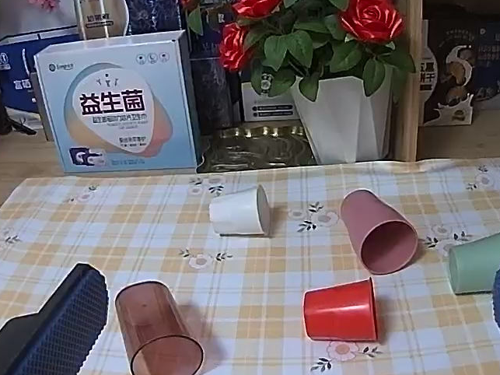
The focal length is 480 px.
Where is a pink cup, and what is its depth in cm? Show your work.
Pixel: (397, 243)
Opposite edges: (343, 201), (407, 264)
Size in pixels = sqrt((407 - 343)^2 + (264 - 201)^2) = 90 px
Real size ≈ 11.3 cm
Distance = focal length * real size / size in pixels = 480 * 11.3 / 90 = 60.3 cm
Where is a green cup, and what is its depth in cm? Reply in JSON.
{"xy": [475, 264], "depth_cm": 47.8}
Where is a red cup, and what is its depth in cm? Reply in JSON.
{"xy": [337, 314], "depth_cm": 43.2}
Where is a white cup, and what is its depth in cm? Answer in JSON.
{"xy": [242, 212], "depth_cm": 60.0}
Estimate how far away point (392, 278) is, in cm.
53.9
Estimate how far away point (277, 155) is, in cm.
89.2
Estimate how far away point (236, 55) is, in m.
0.679
